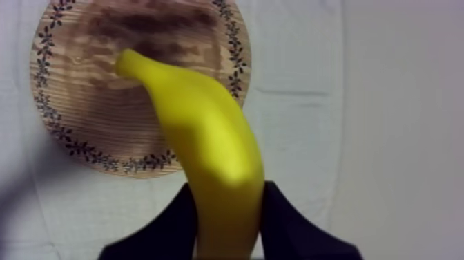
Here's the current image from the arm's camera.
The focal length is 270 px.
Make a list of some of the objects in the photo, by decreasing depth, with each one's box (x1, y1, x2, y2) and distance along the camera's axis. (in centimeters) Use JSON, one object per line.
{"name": "round wooden plate", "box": [30, 0, 251, 178], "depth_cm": 31.4}
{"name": "white cloth", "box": [0, 0, 343, 260], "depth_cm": 29.6}

